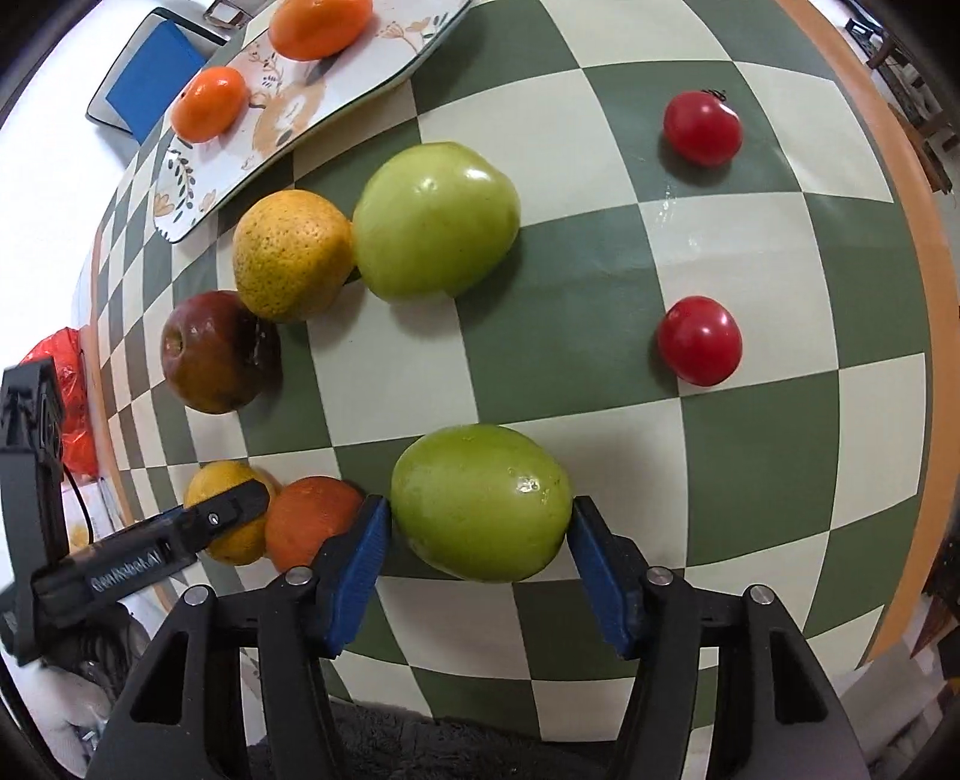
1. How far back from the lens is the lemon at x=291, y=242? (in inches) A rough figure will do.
4
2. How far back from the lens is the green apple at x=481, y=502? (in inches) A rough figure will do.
4
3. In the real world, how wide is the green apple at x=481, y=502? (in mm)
53
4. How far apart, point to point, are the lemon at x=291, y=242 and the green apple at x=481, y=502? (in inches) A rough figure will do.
4
